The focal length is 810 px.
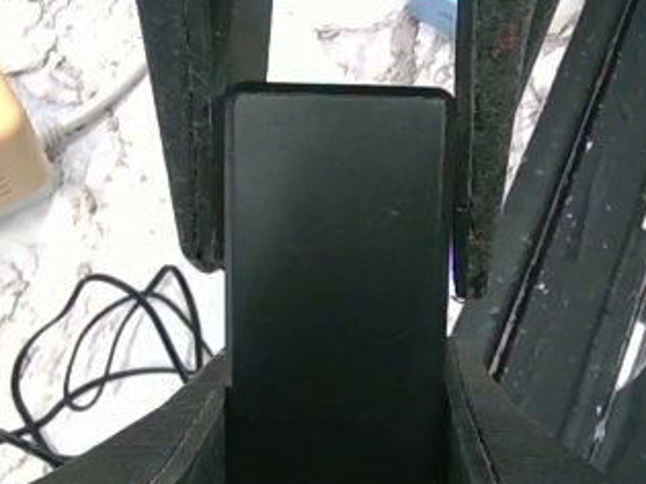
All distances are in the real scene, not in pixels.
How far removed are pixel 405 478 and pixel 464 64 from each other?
0.183 feet

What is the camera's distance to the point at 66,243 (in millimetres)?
375

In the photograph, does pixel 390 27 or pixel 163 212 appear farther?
pixel 390 27

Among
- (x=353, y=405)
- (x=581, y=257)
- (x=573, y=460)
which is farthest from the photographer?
(x=581, y=257)

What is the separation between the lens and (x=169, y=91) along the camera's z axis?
107mm

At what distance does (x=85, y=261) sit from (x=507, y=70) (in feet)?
1.005

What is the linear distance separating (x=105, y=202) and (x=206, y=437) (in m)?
0.300

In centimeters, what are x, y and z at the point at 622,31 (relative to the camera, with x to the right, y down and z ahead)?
(17.8, -12.5, 46.6)

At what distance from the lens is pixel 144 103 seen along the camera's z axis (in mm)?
396

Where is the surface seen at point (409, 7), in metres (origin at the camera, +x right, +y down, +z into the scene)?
(0.047, -0.126, 0.432)

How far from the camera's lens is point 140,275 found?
37.9 centimetres

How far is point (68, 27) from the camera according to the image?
0.397 metres

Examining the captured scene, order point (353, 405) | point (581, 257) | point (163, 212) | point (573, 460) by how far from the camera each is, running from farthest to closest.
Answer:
point (581, 257)
point (163, 212)
point (353, 405)
point (573, 460)

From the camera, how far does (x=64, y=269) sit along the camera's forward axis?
373 mm

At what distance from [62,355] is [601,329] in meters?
0.272

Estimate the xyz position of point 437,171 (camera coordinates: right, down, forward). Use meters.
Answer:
(0.015, -0.009, 0.103)

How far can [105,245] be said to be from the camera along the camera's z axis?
0.379 m

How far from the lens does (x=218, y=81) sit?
10.9 cm

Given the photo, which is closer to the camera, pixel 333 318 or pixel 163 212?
pixel 333 318

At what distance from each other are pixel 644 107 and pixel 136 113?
0.933 ft

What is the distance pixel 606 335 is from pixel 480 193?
1.128 ft

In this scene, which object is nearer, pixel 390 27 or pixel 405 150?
pixel 405 150

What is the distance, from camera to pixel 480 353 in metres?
0.410
